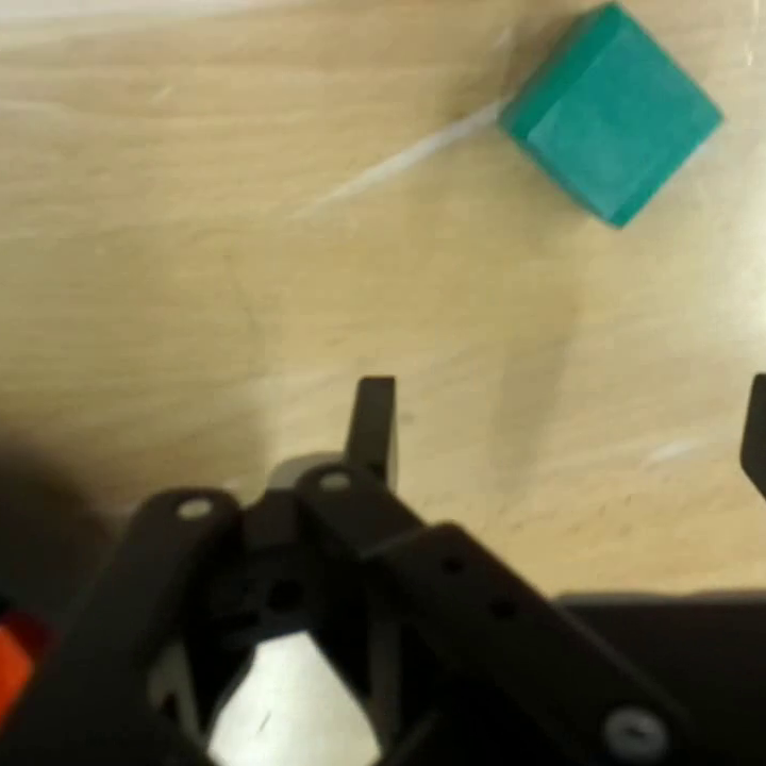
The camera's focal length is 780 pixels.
Is the green block @ (x=610, y=118) narrow enough to fit between gripper fingers opened all the way to 7 centimeters? yes
which way would the green block @ (x=610, y=118) have to go, left or right, to be in the middle of the frame horizontally? left
